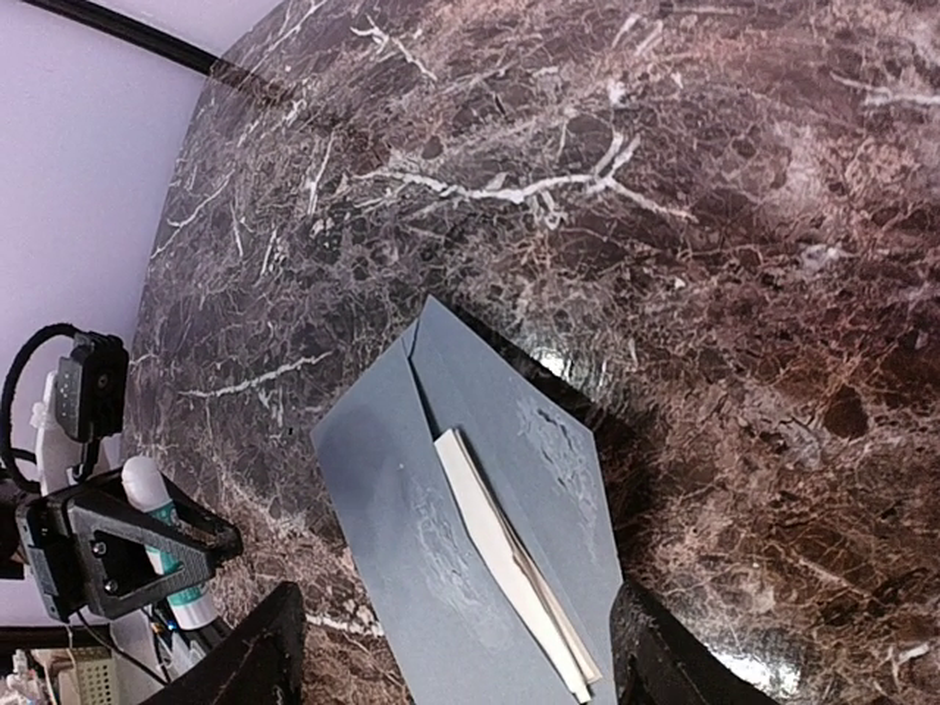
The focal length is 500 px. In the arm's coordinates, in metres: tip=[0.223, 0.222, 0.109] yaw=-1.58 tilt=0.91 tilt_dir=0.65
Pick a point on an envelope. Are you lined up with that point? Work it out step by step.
Envelope: pixel (461, 642)
Spot straight below the gripper: (631, 539)
Error right in the picture ≈ -0.081 m
Error up in the picture ≈ -0.056 m
Picture right, in the arm's axes = (cos(yaw), sin(yaw)) = (cos(-1.58), sin(-1.58)) = (-0.009, -1.000)
Picture up, in the arm's axes = (-sin(yaw), cos(yaw)) = (1.000, -0.009)
Move = error right × picture right + error up × picture up = -0.081 × (-0.009, -1.000) + (-0.056) × (1.000, -0.009) = (-0.055, 0.082) m
New position = tip + move = (0.223, 0.222) + (-0.055, 0.082) = (0.168, 0.304) m
Distance to move = √((-0.055)² + 0.082²) = 0.099 m
Lined up (within 0.02 m)? 0.099 ≥ 0.02, so no
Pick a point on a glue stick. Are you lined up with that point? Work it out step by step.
Glue stick: pixel (144, 488)
Spot straight below the gripper: (631, 539)
Error right in the picture ≈ -0.188 m
Error up in the picture ≈ 0.012 m
Picture right, in the arm's axes = (cos(yaw), sin(yaw)) = (cos(-1.58), sin(-1.58)) = (-0.009, -1.000)
Picture up, in the arm's axes = (-sin(yaw), cos(yaw)) = (1.000, -0.009)
Move = error right × picture right + error up × picture up = -0.188 × (-0.009, -1.000) + 0.012 × (1.000, -0.009) = (0.014, 0.188) m
New position = tip + move = (0.223, 0.222) + (0.014, 0.188) = (0.237, 0.410) m
Distance to move = √(0.014² + 0.188²) = 0.189 m
Lined up (within 0.02 m)? 0.189 ≥ 0.02, so no
